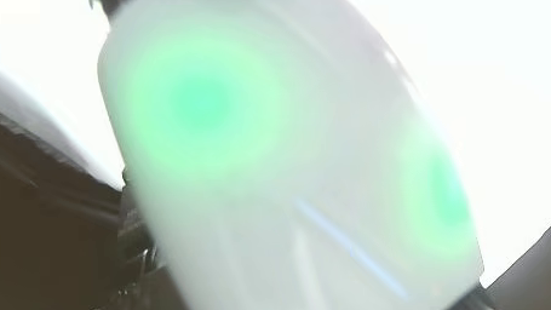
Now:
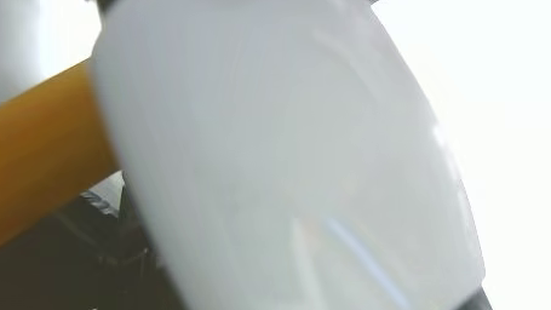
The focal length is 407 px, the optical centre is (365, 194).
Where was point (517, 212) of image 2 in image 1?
[454, 122]
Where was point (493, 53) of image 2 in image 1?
out of view
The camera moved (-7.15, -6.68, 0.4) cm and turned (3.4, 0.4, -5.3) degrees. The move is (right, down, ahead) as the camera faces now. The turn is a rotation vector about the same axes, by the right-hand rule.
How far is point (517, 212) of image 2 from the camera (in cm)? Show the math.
Same point in image 1: (454, 122)
Lens distortion: small
Corrected for the turn = (454, 122) rotated by (-3.4, -0.4, 5.3) degrees = (455, 155)
Disparity in x = 455 − 517 = -62 px
Pixels from centre = 455 − 365 = 90 px
Depth = (focal length × move right − pixels from centre × move ahead) / disparity = (407 × (-7.15) − 90 × 0.4) / (-62) = (-2910.05 − 36) / (-62) = -2946.05 / (-62) = 47.5 cm
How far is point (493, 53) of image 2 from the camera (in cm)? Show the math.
Same point in image 1: out of view, so can't triangulate
Estimated depth ≈ 35.7 cm
